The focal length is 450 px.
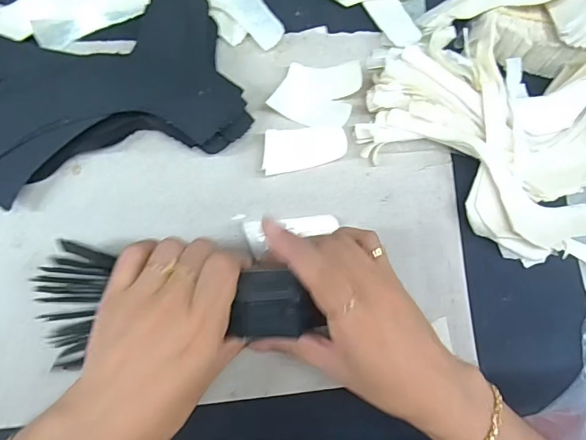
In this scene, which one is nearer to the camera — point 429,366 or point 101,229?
point 429,366

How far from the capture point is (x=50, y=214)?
31.9 centimetres

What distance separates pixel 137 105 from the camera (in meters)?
0.31

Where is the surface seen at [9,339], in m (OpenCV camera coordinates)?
(-0.194, 0.082, 0.308)

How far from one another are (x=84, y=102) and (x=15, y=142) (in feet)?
0.17

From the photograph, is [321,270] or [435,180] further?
[435,180]

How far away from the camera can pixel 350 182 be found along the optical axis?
34.8 centimetres

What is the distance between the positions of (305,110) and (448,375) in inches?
8.05

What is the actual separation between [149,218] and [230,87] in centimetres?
11.1

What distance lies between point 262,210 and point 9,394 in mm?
212

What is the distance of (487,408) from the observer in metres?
0.28

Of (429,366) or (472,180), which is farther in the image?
(472,180)

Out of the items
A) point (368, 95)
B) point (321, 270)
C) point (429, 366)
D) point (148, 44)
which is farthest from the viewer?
point (368, 95)

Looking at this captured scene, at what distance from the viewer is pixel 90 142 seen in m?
0.32

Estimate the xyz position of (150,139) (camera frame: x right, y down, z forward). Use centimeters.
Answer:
(-10.6, -5.9, 33.3)

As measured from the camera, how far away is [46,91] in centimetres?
30.9

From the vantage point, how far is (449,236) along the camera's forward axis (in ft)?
1.14

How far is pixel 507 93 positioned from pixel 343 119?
0.399 feet

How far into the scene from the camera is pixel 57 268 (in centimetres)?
28.6

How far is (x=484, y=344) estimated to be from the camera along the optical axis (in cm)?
34.0

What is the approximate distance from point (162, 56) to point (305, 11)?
123 millimetres

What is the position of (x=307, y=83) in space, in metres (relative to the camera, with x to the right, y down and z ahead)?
(0.011, -0.100, 0.331)

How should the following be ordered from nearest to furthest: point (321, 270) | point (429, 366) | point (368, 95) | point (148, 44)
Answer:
point (321, 270) < point (429, 366) < point (148, 44) < point (368, 95)
